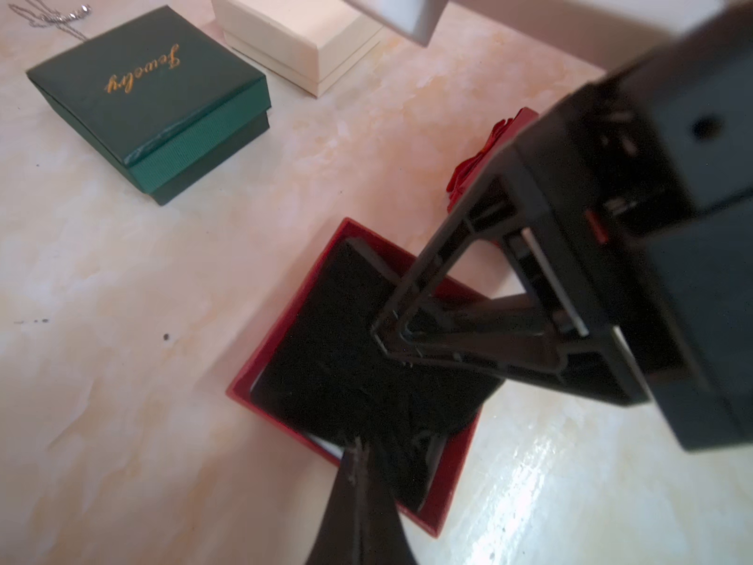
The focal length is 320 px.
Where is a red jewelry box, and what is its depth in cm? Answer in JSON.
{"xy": [435, 501], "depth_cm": 11.2}
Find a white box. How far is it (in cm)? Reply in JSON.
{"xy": [306, 38], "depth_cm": 18.8}
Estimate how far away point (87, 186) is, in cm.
17.4
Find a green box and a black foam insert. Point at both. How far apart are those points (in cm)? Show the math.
Green box: pixel (152, 91), depth ≈ 15.8 cm
Black foam insert: pixel (331, 385), depth ≈ 12.1 cm
Difference in the image plane ≈ 15.6 cm
Depth difference = 15.8 − 12.1 = 3.7 cm
Total distance = √(difference in the image plane² + depth difference²) = √(15.6² + 3.7²) = 16.0 cm
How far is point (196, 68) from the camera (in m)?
0.17
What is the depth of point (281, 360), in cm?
12.8
